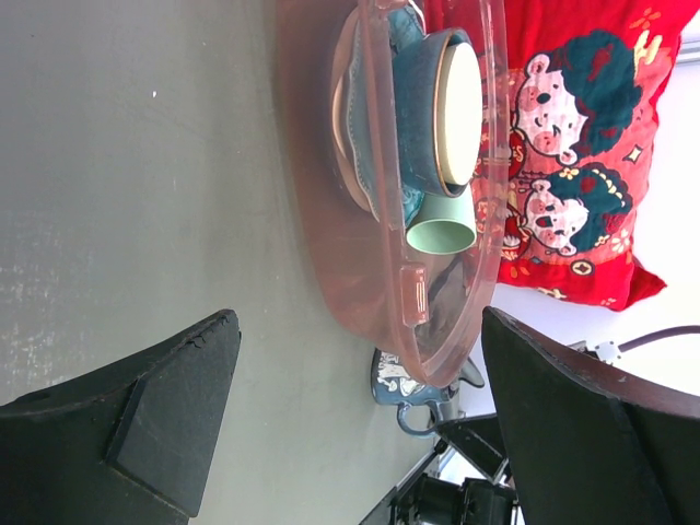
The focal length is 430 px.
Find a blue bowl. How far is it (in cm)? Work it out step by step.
Pixel: (417, 66)
Endpoints: (427, 192), (431, 34)
Span in pixels = sqrt((431 - 427)^2 + (192 - 34)^2) = 158 px
Actual span ≈ 12.2 cm
Depth = focal length * actual span / span in pixels = 430 * 12.2 / 158 = 33.2 cm
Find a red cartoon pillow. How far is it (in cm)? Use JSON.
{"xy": [588, 62], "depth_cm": 52.2}
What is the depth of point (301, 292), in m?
0.36
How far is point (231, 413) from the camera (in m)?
0.29
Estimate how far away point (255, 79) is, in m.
0.29
